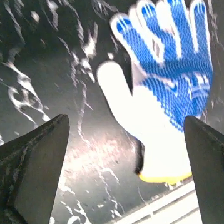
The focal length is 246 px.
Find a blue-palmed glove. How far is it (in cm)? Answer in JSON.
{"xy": [166, 94], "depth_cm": 25.2}
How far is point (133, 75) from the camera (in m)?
0.298
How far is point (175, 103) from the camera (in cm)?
25.5
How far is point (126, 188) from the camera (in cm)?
30.9
